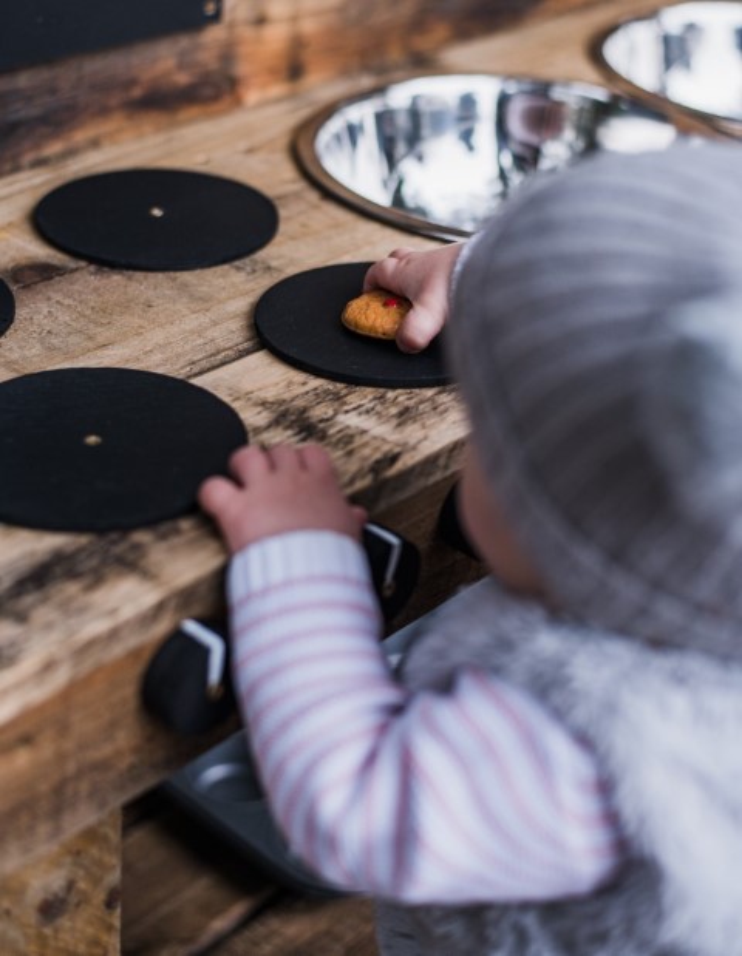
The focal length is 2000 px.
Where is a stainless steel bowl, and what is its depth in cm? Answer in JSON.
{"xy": [464, 142], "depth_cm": 152.9}
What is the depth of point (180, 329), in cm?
110.0
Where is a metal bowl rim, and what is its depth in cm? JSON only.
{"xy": [394, 213], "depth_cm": 126.1}
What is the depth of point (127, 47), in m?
1.343
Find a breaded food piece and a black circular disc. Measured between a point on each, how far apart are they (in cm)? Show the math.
Breaded food piece: at (376, 314), depth ≈ 108.7 cm
Black circular disc: at (158, 220), depth ≈ 120.5 cm
Offset in the image plane ≈ 14.7 cm
Depth offset = 120.5 - 108.7 = 11.8 cm
Distance = sqrt(offset in the image plane^2 + depth offset^2) = sqrt(14.7^2 + 11.8^2) = 18.9 cm
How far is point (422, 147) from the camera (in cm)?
149.4
